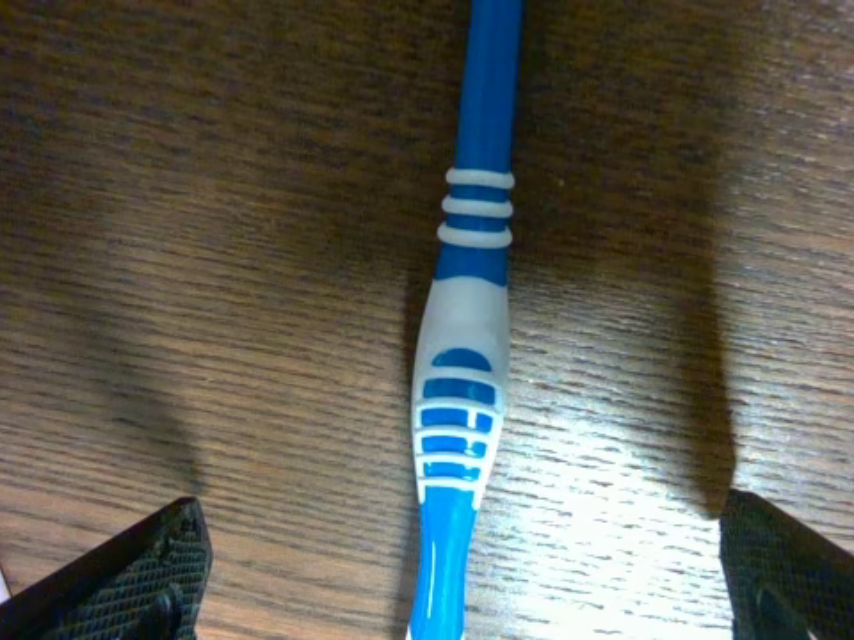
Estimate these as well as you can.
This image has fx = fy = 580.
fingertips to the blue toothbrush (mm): 2 right / 38 up / 5 back
